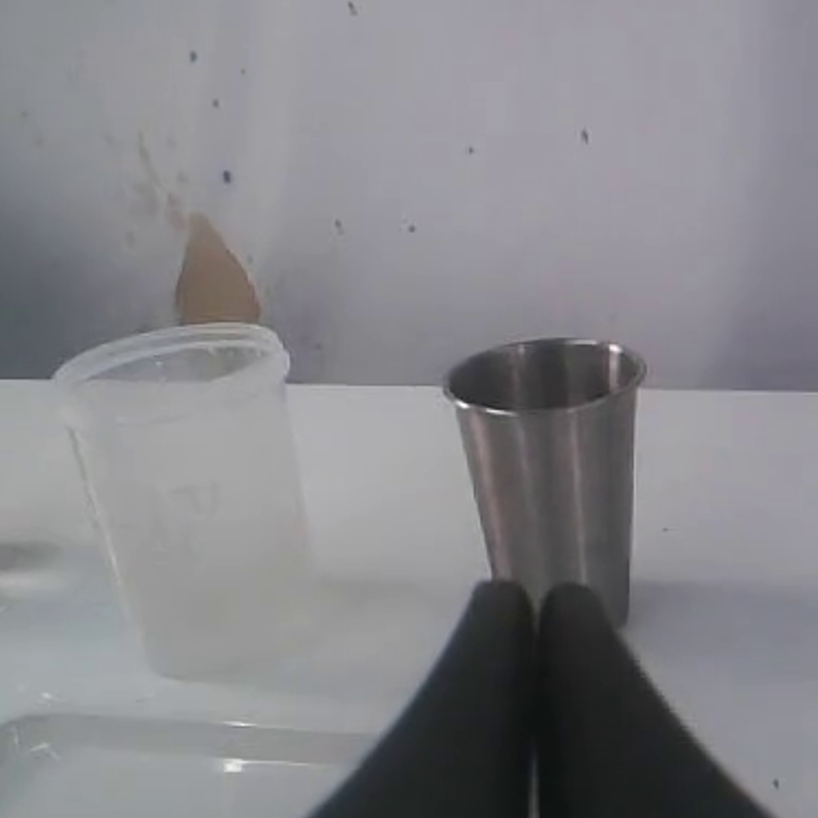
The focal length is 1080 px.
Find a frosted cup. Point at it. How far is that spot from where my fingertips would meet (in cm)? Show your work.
Where the fingertips would meet: at (533, 703), depth: about 12.0 cm
Frosted cup: at (174, 411), depth: about 45.4 cm
Ahead = object depth - fingertip depth = 45.4 - 12.0 = 33.4 cm
Right of the fingertips: about -14.6 cm
Down from the fingertips: about -2.9 cm
Total distance = sqrt(ahead^2 + right^2 + down^2) = sqrt(33.4^2 + (-14.6)^2 + (-2.9)^2) = 36.6 cm
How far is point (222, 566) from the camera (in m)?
0.486
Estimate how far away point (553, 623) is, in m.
0.106
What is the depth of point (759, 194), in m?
0.758
